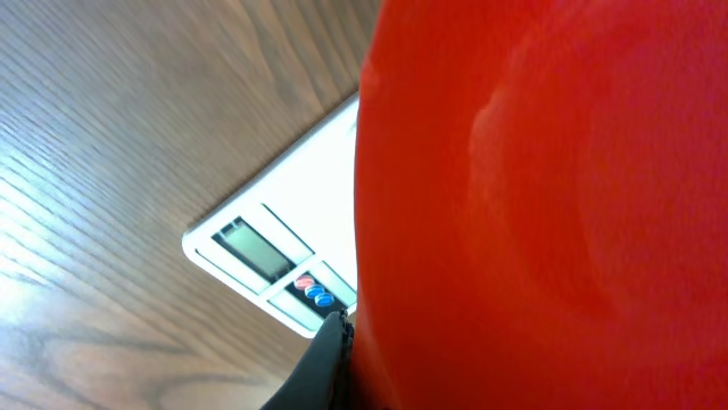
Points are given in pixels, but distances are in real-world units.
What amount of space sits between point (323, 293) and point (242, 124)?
0.149 metres

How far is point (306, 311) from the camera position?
1.013 feet

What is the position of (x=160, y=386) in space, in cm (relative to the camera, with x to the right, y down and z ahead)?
(-16.6, 14.6, 29.4)

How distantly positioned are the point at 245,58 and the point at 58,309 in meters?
0.195

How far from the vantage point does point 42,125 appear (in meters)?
0.186

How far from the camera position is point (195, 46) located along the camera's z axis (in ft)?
0.660

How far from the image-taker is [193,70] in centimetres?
20.6

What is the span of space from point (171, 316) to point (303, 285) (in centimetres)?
9.8

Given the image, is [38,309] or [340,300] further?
[340,300]

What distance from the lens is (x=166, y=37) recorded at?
0.635ft

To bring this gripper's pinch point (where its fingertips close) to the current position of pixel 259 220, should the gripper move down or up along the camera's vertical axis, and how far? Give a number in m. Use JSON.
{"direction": "up", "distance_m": 0.024}

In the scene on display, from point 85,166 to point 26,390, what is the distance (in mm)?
166

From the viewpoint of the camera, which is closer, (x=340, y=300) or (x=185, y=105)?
(x=185, y=105)

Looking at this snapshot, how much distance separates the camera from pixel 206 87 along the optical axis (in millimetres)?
213

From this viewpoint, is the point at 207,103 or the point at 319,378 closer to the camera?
the point at 319,378

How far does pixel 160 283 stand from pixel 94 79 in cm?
13.6

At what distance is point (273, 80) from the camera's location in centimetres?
22.8

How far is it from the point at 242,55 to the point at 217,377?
26.5 centimetres

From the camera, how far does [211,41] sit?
20.4cm

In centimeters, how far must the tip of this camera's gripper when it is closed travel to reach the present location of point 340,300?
22.6

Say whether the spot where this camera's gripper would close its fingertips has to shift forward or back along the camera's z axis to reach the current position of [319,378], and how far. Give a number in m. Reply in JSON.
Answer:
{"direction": "back", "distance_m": 0.033}

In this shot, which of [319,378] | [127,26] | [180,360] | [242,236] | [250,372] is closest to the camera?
[319,378]

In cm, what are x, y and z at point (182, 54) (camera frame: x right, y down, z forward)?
(-10.1, -8.3, 20.0)

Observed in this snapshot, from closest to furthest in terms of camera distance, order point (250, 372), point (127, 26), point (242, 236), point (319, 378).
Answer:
point (319, 378), point (127, 26), point (242, 236), point (250, 372)

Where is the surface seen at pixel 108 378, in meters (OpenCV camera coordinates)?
(-0.190, 0.127, 0.269)

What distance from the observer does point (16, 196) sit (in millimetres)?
194

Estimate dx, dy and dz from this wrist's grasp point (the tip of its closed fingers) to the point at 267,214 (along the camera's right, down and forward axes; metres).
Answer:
(-0.065, -0.028, 0.149)
